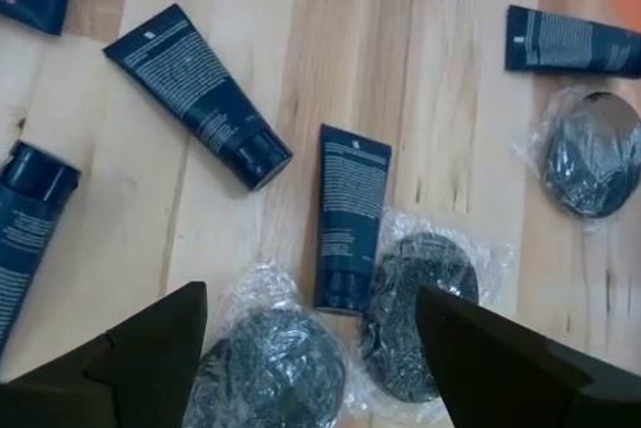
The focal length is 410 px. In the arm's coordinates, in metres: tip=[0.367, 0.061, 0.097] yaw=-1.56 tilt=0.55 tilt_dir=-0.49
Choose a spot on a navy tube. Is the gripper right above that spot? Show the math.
Navy tube: at (356, 158)
Spot straight below the gripper: (235, 290)
Offset right in the image ≈ 0.066 m
Offset up in the image ≈ 0.072 m
Image right, in the arm's axes = (cos(yaw), sin(yaw)) = (cos(-1.56), sin(-1.56)) = (0.011, -1.000)
Image up, in the arm's axes = (-sin(yaw), cos(yaw)) = (1.000, 0.011)
Move = offset right * image right + offset up * image up = 0.066 * (0.011, -1.000) + 0.072 * (1.000, 0.011) = (0.073, -0.065) m
Goal = tip + move = (0.367, 0.061) + (0.073, -0.065) = (0.440, -0.004) m
Length of the move = sqrt(0.073^2 + (-0.065)^2) = 0.098 m
Lined up (within 0.02 m)? 0.098 >= 0.02, so no
